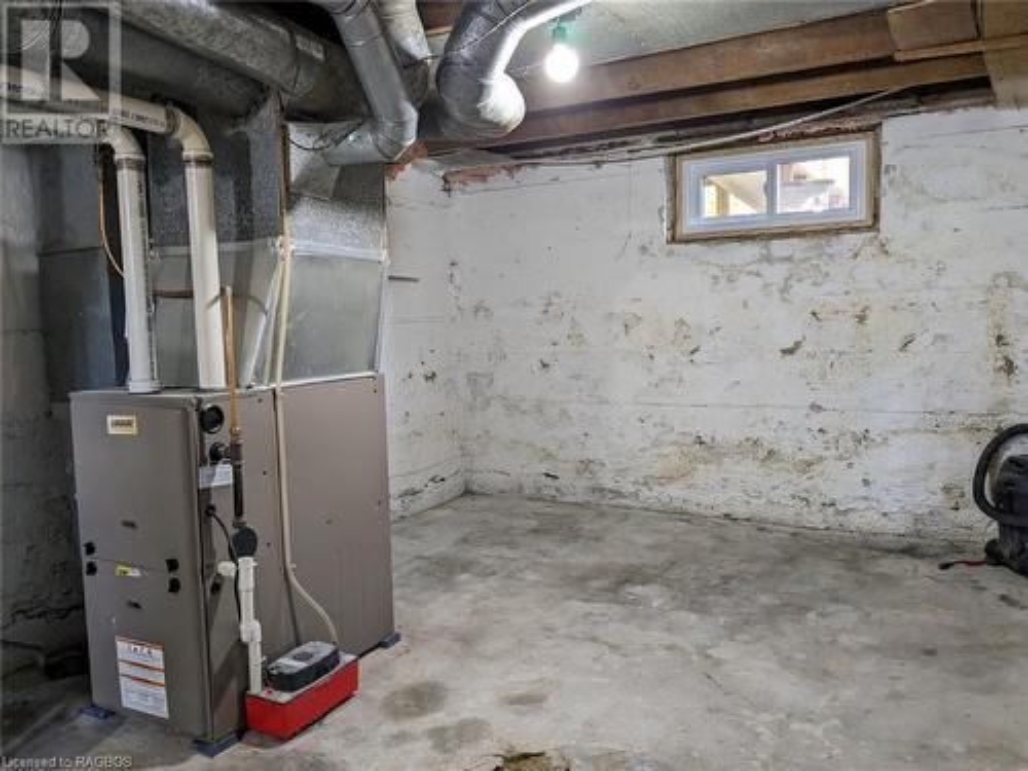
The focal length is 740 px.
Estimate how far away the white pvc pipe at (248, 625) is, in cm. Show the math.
Endpoints: (244, 556), (256, 694)
Physical span ≈ 40.0 cm
Span in pixels = √((256 − 244)² + (694 − 556)²) = 139 px
Depth = focal length × physical span ÷ span in pixels = 740 × 40.0 ÷ 139 = 212.9 cm
